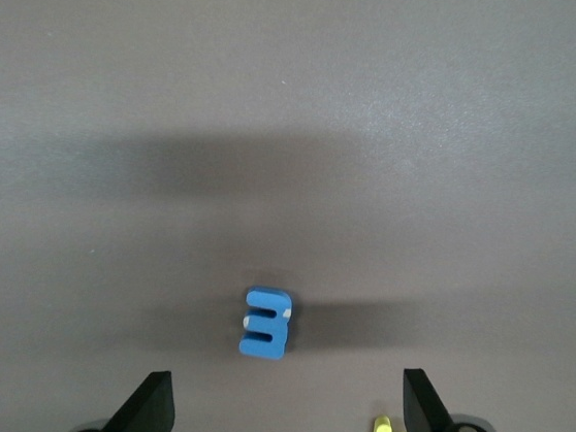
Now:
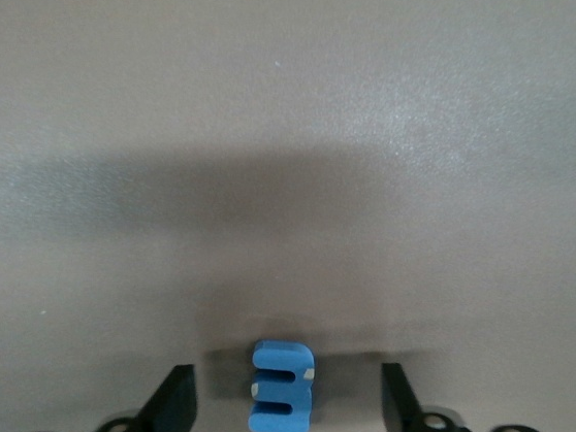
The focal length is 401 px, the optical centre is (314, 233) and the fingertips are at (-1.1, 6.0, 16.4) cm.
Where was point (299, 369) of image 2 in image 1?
[280, 309]
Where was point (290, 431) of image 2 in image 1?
[269, 354]
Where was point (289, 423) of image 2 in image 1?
[269, 348]
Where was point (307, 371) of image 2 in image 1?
[285, 311]
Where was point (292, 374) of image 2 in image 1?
[275, 312]
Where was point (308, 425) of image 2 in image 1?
[283, 351]
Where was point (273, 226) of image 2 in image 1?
[271, 200]
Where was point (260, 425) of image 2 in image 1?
[248, 348]
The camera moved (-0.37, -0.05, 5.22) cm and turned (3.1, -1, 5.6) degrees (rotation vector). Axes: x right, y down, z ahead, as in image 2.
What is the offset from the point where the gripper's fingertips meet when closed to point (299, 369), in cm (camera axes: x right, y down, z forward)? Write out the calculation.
Same point in image 1: (280, 309)
Lens distortion: small
Without the rotation = (280, 309) rotated by (-3.1, 1, -5.6) degrees = (295, 334)
Shift in y = 334 − 369 = -35 px
Pixels from centre = 334 − 233 = 101 px
Depth = (focal length × move down − pixels from centre × move ahead) / shift = (401 × (-0.05) − 101 × 5.22) / (-35) = (-20.05 − 527.22) / (-35) = -547.27 / (-35) = 15.6 cm
Right of the camera = (x − centre x) × depth / focal length = (299 − 314) × 15.6 / 401 = -0.6 cm
Down from the camera = (y − centre y) × depth / focal length = (369 − 233) × 15.6 / 401 = 5.3 cm
From the fingertips = (right, down, depth) − fingertips = (-0.6, 5.3, 15.6) − (-1.1, 6.0, 16.4) = (0.5, -0.7, -0.8) cm
Would closing now pinch that exact spot? yes
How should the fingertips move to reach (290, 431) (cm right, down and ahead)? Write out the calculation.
Same point in image 1: (269, 354)
Lens distortion: small
Without the rotation = (269, 354) rotated by (-3.1, 1, -5.6) degrees = (289, 381)
Shift in y = 381 − 431 = -50 px
Pixels from centre = 381 − 233 = 148 px
Depth = (focal length × move down − pixels from centre × move ahead) / shift = (401 × (-0.05) − 148 × 5.22) / (-50) = (-20.05 − 772.56) / (-50) = -792.61 / (-50) = 15.9 cm
Right of the camera = (x − centre x) × depth / focal length = (290 − 314) × 15.9 / 401 = -1.0 cm
Down from the camera = (y − centre y) × depth / focal length = (431 − 233) × 15.9 / 401 = 7.9 cm
From the fingertips = (right, down, depth) − fingertips = (-1.0, 7.9, 15.9) − (-1.1, 6.0, 16.4) = (0.1, 1.9, -0.5) cm
Would closing now pinch that exact spot? no
